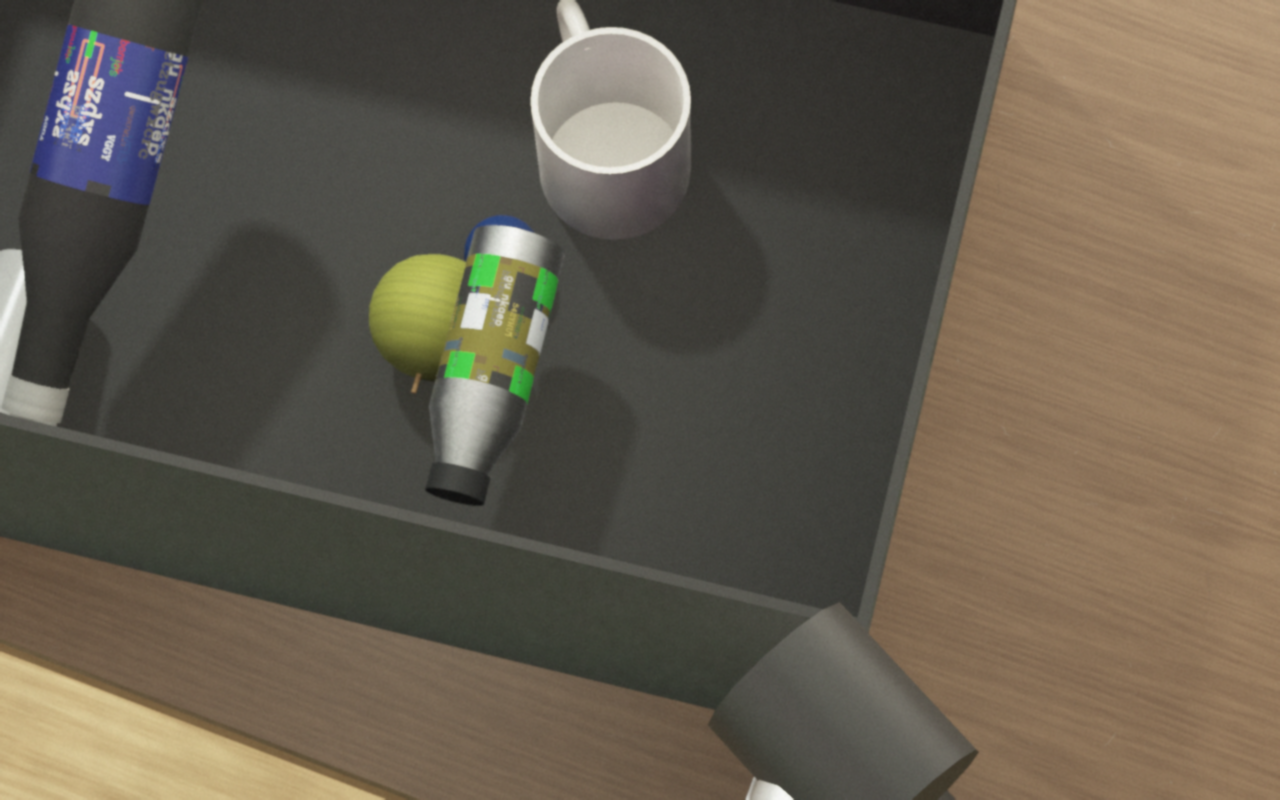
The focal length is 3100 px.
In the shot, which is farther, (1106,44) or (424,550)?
(1106,44)

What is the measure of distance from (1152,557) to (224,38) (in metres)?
0.567

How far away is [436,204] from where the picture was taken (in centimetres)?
164.1

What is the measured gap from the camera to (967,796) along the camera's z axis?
1.537 meters

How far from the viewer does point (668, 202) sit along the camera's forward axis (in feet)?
5.302

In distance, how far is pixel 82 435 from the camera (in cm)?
137.4

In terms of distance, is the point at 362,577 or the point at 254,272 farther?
the point at 254,272

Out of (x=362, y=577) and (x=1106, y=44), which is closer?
(x=362, y=577)

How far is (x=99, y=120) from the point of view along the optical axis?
1.492 meters

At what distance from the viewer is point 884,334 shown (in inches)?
63.51

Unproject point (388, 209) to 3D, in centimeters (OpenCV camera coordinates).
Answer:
(-13.3, -10.1, 164.1)

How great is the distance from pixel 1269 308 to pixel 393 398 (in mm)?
459

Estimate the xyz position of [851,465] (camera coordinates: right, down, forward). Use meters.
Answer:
(0.109, 0.034, 1.591)

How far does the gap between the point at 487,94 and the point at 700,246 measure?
144 mm

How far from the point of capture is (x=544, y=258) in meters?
1.528

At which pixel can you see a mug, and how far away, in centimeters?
(611,125), 165.0 centimeters

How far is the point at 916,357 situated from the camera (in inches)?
63.34

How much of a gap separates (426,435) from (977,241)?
307 millimetres
